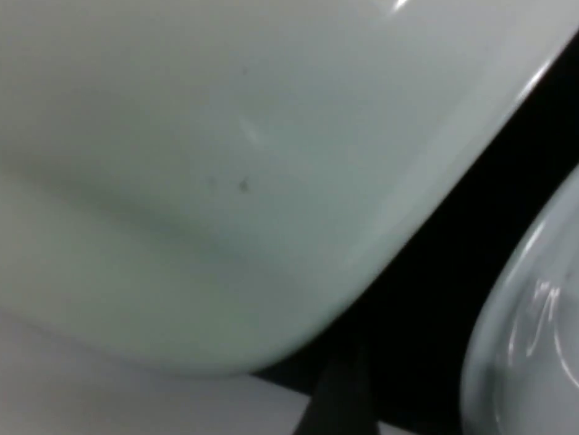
Q: Say which is more distant from the camera: the point at (151,78) or the point at (86,381).
A: the point at (86,381)
Q: What's the distance to the point at (147,216) from the camera position? Roughly is fine.
A: 125mm
Q: Can you estimate how far the point at (413,177) is from the point at (151,78)? Roughly is fine.
A: 61mm
Q: Estimate how far from the lens the point at (169,67) is. Roughly is fine.
A: 116mm
Q: Straight-line distance, the point at (169,67) to the point at (121,164)? Roughly is fine.
A: 23mm
Q: What distance is the point at (413,177) from the camera at? Roughly is fine.
A: 128mm
Q: From the camera, how far is the point at (68,226)? Roughly is fine.
A: 123mm
Q: Can you tell how far the point at (121,164) is from the camera? Roughly is fine.
A: 121mm
